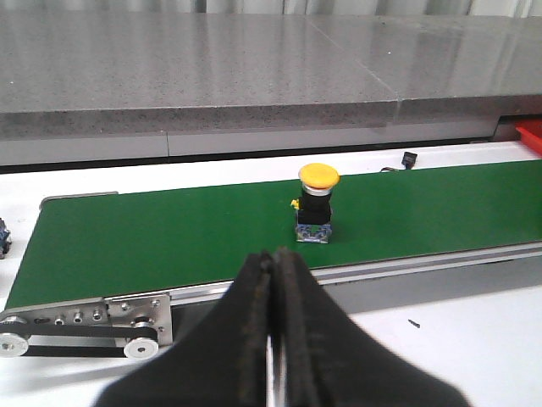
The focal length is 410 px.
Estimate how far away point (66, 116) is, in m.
0.577
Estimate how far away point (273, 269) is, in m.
0.113
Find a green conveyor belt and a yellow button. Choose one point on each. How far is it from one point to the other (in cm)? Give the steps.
Green conveyor belt: pixel (96, 246), depth: about 39.5 cm
Yellow button: pixel (318, 175), depth: about 38.5 cm
Offset across the image: about 21.9 cm
Depth offset = 39.5 - 38.5 = 1.0 cm
Total distance = sqrt(offset across the image^2 + depth offset^2) = sqrt(21.9^2 + 1.0^2) = 21.9 cm
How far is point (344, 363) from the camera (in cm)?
6.5
